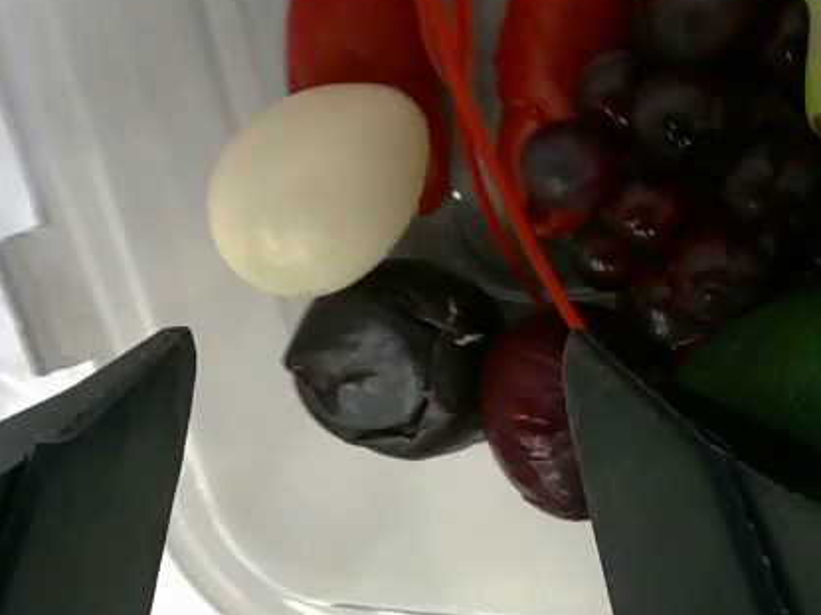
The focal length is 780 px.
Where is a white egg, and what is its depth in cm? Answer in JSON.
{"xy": [319, 184], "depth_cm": 18.0}
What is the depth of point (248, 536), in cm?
20.2
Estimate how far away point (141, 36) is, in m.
0.253
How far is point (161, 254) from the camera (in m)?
0.278
